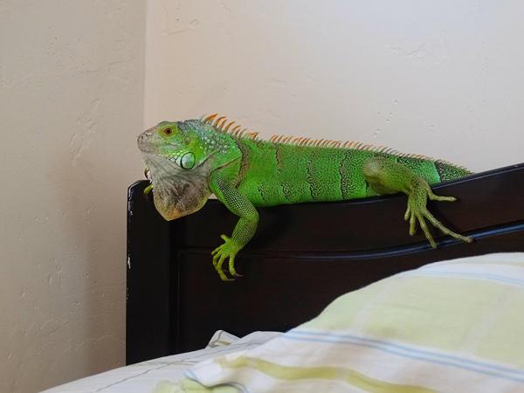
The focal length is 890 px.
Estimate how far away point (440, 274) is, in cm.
69.8
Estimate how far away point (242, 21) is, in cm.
117.4
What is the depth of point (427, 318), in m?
0.670
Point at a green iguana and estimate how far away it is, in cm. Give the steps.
Position in the image: (277, 175)
Edge pixels: (146, 169), (465, 175)
Size in the image = √((465 − 146)² + (175 − 169)²) = 319 px
Physical size ≈ 34.0 cm
Distance = focal length × physical size / size in the image = 890 × 34.0 / 319 = 94.9 cm
